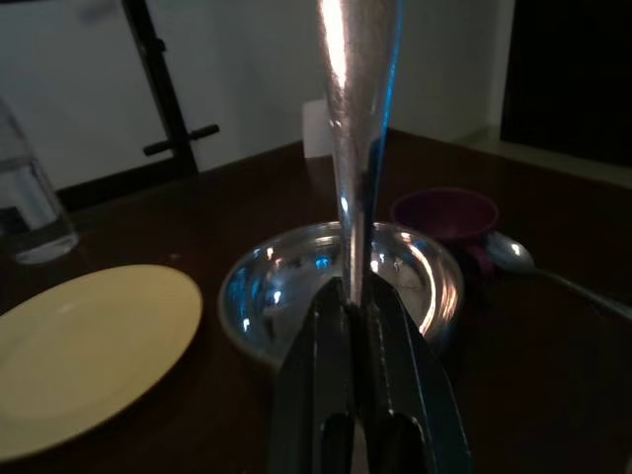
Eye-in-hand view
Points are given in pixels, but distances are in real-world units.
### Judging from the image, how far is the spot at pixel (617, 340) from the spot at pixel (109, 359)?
37.5 cm

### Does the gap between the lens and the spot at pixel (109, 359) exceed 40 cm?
no

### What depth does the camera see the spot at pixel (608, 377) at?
25.0 cm

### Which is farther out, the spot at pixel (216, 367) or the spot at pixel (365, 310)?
the spot at pixel (216, 367)

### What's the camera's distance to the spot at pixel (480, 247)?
32.0 cm

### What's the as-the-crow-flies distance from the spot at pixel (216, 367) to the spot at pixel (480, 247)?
22.3 cm

